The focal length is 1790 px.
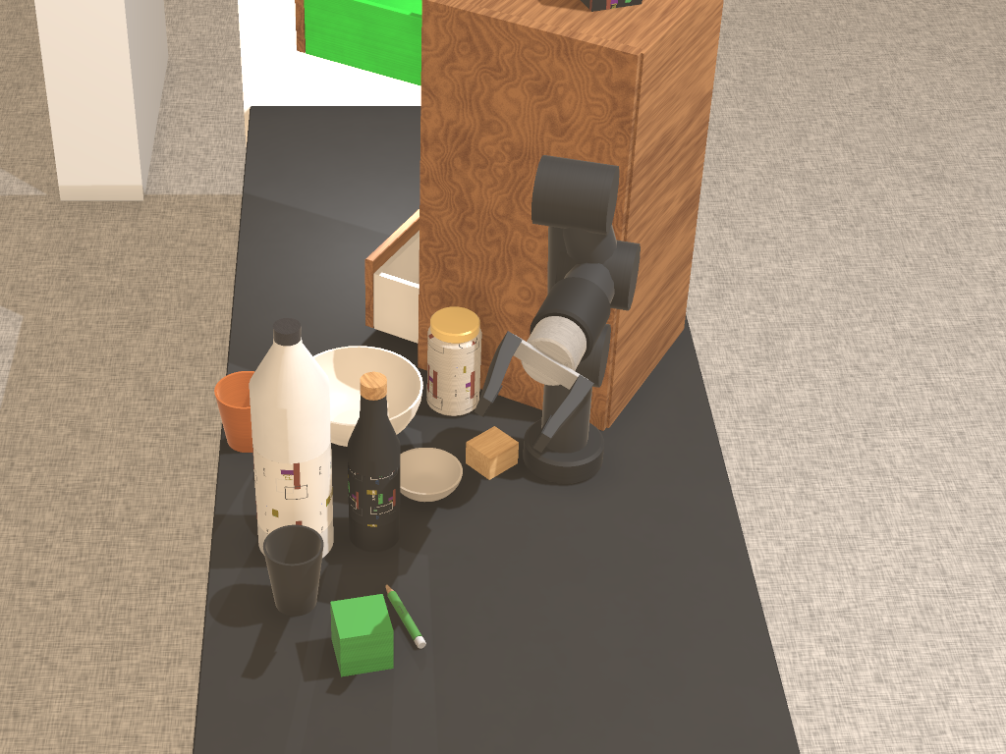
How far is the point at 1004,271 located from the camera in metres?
3.862

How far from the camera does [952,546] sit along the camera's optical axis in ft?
10.338

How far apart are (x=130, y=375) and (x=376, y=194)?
0.931 m

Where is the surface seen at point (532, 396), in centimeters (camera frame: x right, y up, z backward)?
(3.9, -2.5, -232.2)

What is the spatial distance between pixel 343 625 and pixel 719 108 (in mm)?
2734

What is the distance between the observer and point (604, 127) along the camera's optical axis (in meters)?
2.047

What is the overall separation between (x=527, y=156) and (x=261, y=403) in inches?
17.57

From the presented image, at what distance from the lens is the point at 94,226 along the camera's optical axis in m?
3.870

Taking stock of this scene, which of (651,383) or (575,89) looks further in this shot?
(651,383)

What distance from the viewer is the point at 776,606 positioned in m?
3.015

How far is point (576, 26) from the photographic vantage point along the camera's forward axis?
6.653 feet

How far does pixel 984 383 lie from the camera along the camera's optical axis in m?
3.537

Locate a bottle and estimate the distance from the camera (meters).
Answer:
(373,470), 2.026 meters

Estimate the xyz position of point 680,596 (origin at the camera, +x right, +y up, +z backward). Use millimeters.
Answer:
(204, -252, -2061)

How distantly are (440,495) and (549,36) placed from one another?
0.556 metres

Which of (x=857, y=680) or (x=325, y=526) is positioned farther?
(x=857, y=680)

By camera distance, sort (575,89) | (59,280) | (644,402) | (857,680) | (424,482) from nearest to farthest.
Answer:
(575,89) < (424,482) < (644,402) < (857,680) < (59,280)

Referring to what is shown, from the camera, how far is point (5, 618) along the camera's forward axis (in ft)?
9.598
